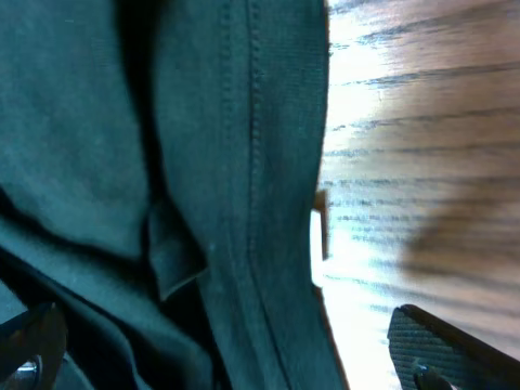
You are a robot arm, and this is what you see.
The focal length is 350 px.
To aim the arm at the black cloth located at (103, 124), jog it 4.0cm to the left and 4.4cm up.
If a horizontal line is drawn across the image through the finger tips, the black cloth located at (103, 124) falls above it.
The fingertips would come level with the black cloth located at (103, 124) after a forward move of 4.1cm.
